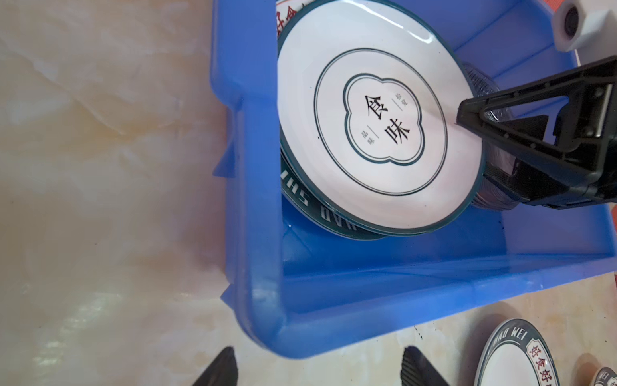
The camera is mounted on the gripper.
**If you stretched a string from the spot at (590, 335) straight to the spot at (182, 28), how long would it be in inches? Just the number.**
26.1

**What's the distance from my viewpoint to the spot at (590, 335) in inches? Just the number.**
15.9

**Is the spot at (124, 210) less than 3 in out from the lens?**
no

**Judge whether the spot at (246, 208) lies more than 4.2 in away from the camera.**
no

